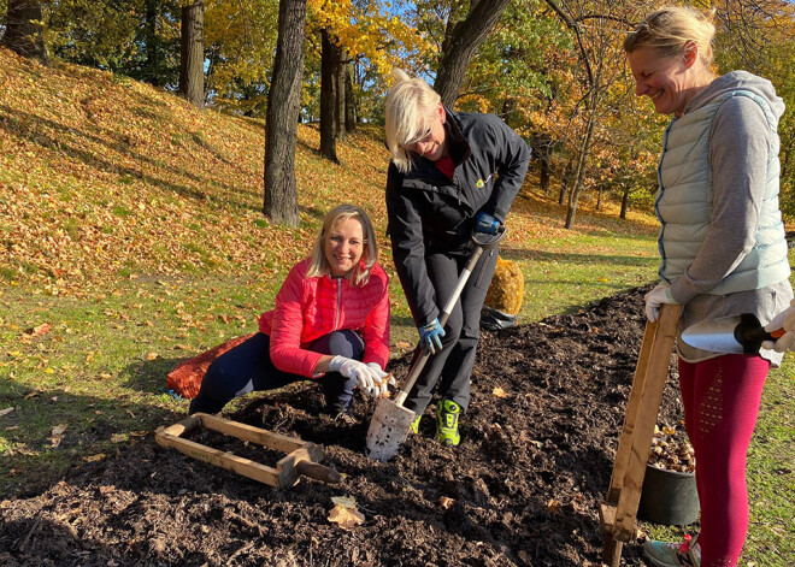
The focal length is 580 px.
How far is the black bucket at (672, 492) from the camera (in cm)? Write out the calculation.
Edge pixels: (639, 503), (699, 503)
Physical size ≈ 28.4 cm
Size in pixels = 699 - 639 = 60 px
Depth = focal length · physical size / size in pixels = 580 · 28.4 / 60 = 274.5 cm
